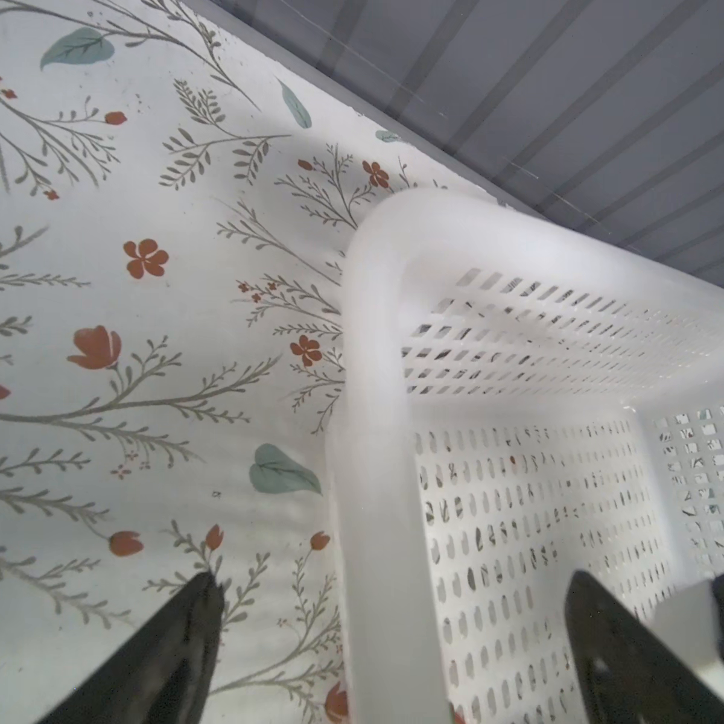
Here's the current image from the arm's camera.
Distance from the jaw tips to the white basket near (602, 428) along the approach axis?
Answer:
Roughly 18.9 centimetres.
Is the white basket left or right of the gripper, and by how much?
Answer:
Right: 15.9 centimetres.
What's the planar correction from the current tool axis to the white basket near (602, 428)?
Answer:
Right: 15.9 centimetres and down: 9.2 centimetres.
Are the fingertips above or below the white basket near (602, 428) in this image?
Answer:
Below.
